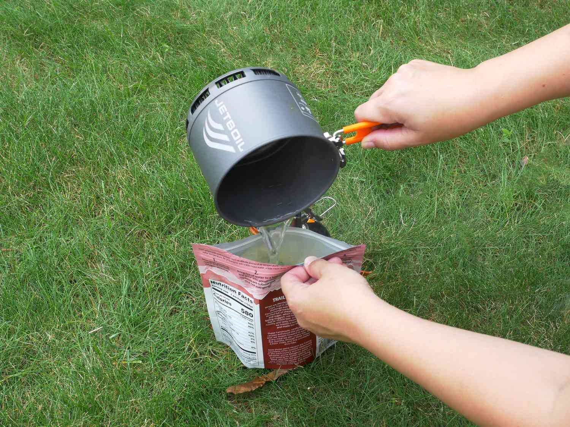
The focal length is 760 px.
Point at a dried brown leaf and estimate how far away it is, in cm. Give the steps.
Location: (257, 382)
Opposite edges: (226, 392), (294, 367)
Apparent span = sqrt((294 - 226)**2 + (392 - 367)**2) = 72 px
Actual span ~ 8.0 cm
Distance = focal length * actual span / apparent span = 760 * 8.0 / 72 = 84.4 cm
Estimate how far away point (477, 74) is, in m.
0.704
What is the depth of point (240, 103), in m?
0.655
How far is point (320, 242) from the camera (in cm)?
81.6
